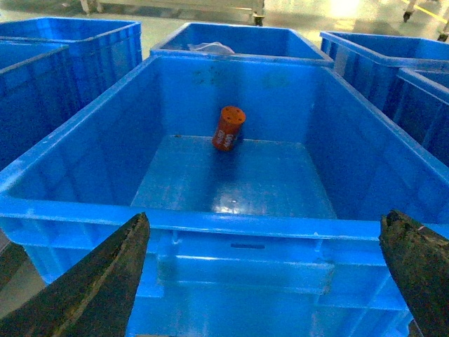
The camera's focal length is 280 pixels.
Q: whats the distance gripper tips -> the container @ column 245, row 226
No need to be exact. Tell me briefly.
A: Looks like 0.06 m.
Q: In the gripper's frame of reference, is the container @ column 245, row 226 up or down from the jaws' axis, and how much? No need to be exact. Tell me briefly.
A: It's 0.03 m down in the gripper's frame.
